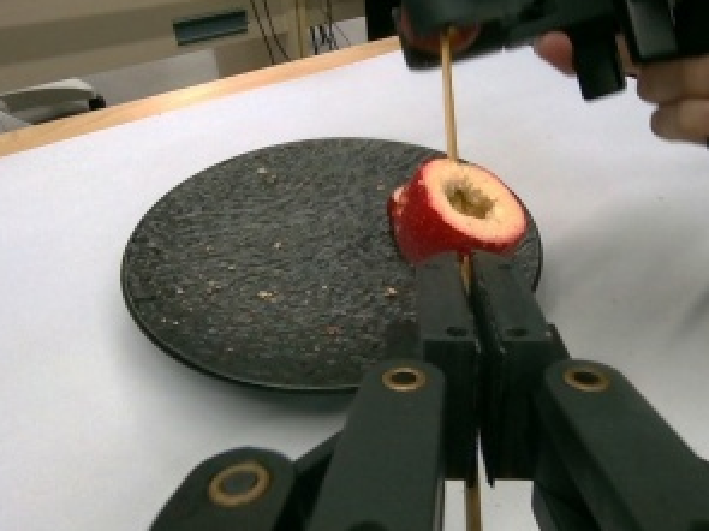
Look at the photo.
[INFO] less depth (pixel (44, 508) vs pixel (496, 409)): pixel (496, 409)
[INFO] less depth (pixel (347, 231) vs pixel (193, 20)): pixel (347, 231)
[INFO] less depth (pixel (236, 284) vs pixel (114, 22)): pixel (236, 284)
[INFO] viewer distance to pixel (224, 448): 20.5 cm
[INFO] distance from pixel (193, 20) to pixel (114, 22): 18.3 cm
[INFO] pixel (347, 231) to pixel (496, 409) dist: 22.0 cm
